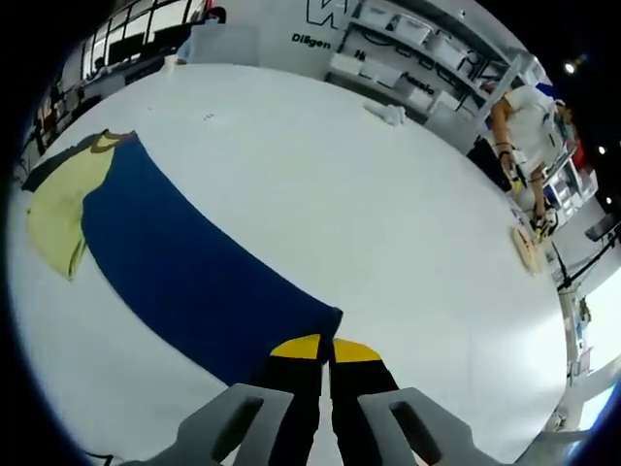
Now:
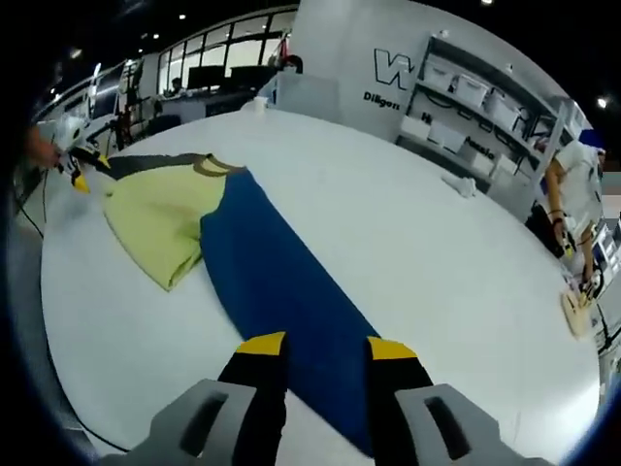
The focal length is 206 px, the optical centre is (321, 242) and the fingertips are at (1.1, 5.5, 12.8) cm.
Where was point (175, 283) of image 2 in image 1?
[74, 271]
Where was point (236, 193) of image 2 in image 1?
[119, 162]
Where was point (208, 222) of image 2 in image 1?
[90, 202]
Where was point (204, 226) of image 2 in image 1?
[86, 207]
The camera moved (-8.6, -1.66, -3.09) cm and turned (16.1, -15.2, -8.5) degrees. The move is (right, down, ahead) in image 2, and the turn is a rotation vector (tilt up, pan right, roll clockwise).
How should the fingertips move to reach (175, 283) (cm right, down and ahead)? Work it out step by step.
Same point in image 1: (74, 271)
Lens distortion: too large to triangulate
Depth by eye ≈ 17.8 cm
Right of the camera ≈ -15.8 cm
Down from the camera ≈ 4.4 cm
From the fingertips = (right, down, depth) − fingertips = (-15.8, 4.4, 17.8) − (1.1, 5.5, 12.8) = (-16.9, -1.1, 5.0) cm
Is that point where the fingertips would close? no
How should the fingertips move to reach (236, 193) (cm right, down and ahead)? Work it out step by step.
Same point in image 1: (119, 162)
Lens distortion: too large to triangulate
Depth by eye ≈ 30.1 cm
Right of the camera ≈ -13.6 cm
Down from the camera ≈ -7.7 cm
From the fingertips = (right, down, depth) − fingertips = (-13.6, -7.7, 30.1) − (1.1, 5.5, 12.8) = (-14.7, -13.2, 17.3) cm
Is that point where the fingertips would close? no
